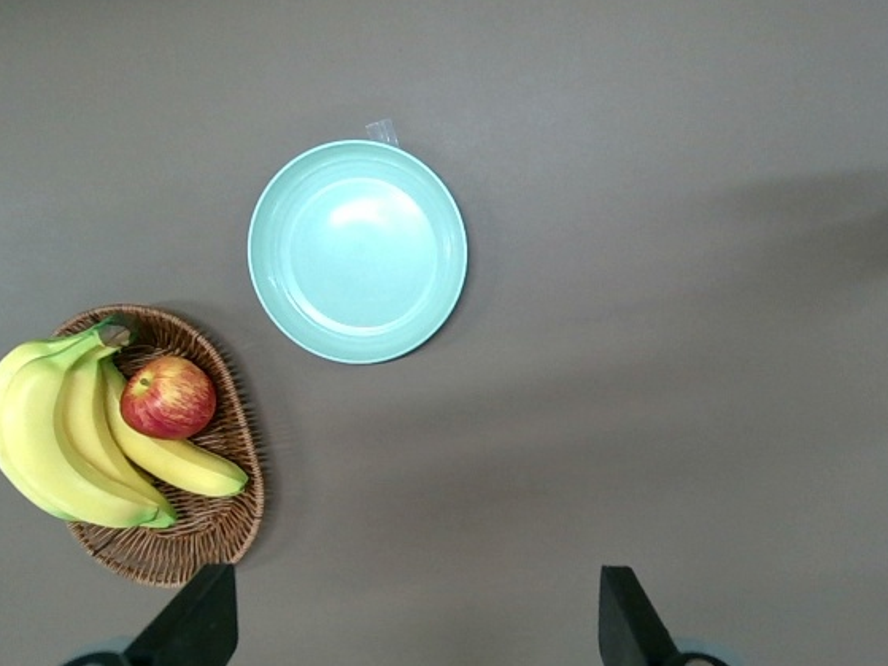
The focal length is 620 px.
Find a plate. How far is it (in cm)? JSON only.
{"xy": [356, 228], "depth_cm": 56.5}
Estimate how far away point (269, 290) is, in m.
0.563
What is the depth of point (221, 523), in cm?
60.7
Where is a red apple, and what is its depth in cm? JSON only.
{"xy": [166, 402], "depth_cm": 52.8}
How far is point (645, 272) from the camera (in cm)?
56.4
